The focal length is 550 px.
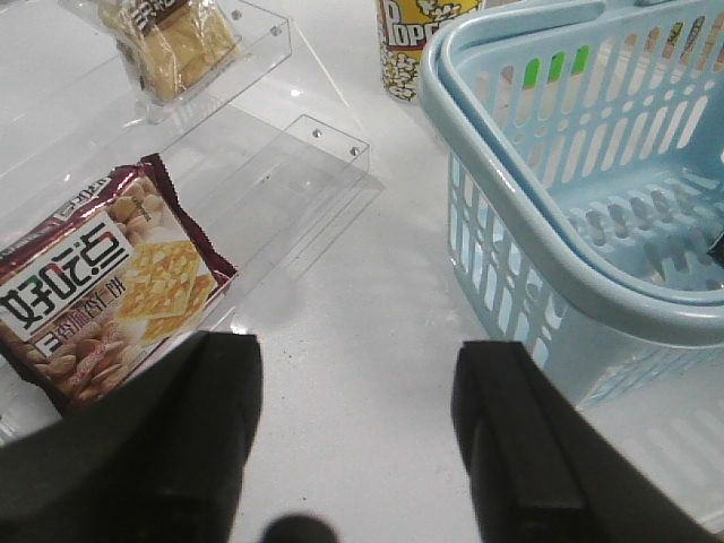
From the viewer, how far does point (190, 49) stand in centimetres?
40.8

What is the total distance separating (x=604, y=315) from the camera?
0.735ft

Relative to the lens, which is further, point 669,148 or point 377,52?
point 377,52

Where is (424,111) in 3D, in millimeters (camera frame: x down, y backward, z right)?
(-76, -311, 35)

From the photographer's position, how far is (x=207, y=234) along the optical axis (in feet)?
1.588

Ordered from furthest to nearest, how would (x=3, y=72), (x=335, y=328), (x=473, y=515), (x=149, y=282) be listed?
(x=3, y=72) → (x=335, y=328) → (x=149, y=282) → (x=473, y=515)

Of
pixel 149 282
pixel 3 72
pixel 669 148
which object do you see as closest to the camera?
pixel 149 282

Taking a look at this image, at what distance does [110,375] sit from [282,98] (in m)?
0.345

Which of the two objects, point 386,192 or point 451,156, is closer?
point 451,156

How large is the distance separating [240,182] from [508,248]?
291 mm

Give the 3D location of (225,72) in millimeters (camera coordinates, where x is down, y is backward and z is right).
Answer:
(-133, -429, -106)

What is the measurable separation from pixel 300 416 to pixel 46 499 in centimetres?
33.0

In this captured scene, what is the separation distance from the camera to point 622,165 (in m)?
0.480

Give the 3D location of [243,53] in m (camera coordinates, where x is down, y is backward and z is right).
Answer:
(-0.151, -0.437, -0.093)

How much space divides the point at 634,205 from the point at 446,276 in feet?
0.585

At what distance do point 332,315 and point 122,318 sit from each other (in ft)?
0.488

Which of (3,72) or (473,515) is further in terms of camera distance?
(3,72)

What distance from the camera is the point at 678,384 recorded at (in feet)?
1.280

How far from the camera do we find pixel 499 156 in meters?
0.266

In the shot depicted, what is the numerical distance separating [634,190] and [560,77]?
0.163 m

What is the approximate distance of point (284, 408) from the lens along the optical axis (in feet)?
1.262

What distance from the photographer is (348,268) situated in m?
0.457

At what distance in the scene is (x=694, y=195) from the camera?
0.485 meters
